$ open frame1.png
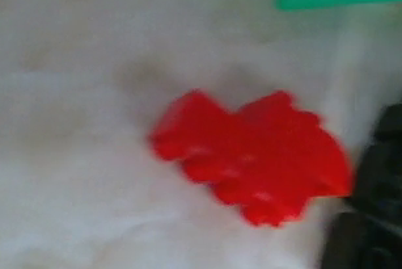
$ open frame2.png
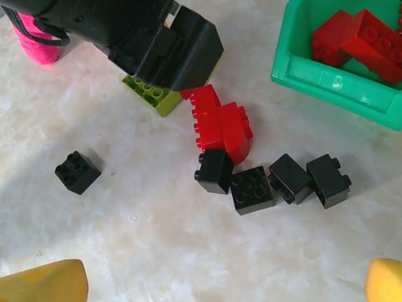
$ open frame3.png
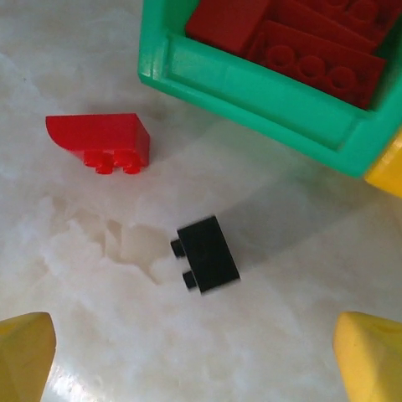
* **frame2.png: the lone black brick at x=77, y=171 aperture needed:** 3 centimetres
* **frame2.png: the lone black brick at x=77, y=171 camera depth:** 32 centimetres
